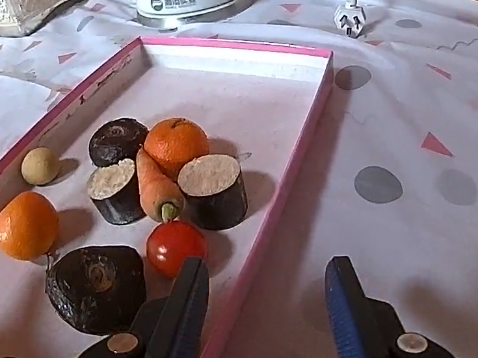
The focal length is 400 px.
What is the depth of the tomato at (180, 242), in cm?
19.7
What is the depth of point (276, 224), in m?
0.220
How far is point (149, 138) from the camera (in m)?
0.235
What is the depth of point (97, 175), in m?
0.226
